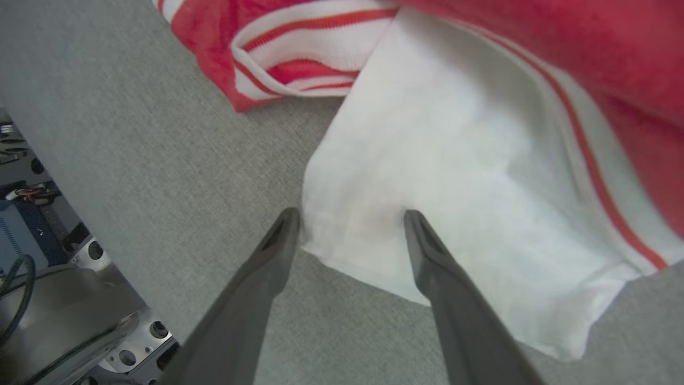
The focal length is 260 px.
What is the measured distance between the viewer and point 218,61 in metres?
0.107

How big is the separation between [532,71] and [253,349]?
0.124 m

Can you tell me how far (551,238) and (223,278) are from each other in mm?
147

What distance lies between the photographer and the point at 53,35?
12.9 cm

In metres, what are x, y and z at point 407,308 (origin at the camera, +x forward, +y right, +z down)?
(0.116, 0.030, 0.052)

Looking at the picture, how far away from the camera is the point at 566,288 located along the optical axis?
10.1 cm

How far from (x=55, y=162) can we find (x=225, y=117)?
113 millimetres

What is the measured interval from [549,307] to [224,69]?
0.164m

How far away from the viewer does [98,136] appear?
0.435ft

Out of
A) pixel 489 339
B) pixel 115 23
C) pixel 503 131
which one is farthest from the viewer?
pixel 115 23

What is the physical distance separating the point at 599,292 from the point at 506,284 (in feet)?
0.111

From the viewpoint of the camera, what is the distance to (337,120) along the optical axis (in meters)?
0.102

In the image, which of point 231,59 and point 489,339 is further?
point 231,59

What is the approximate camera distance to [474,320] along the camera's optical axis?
0.062 m

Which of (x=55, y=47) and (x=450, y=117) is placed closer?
(x=450, y=117)

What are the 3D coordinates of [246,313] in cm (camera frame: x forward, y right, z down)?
(6.7, -2.4, 3.1)

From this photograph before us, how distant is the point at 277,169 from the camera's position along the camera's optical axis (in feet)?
0.383

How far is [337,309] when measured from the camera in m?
0.122

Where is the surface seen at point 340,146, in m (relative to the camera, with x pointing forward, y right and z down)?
(0.105, 0.000, -0.018)

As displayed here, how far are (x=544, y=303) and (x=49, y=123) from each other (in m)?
0.261

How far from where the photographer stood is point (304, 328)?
12.7cm

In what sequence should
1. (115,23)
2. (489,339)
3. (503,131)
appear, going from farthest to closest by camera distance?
(115,23) > (503,131) > (489,339)

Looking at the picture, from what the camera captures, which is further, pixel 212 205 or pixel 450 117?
pixel 212 205
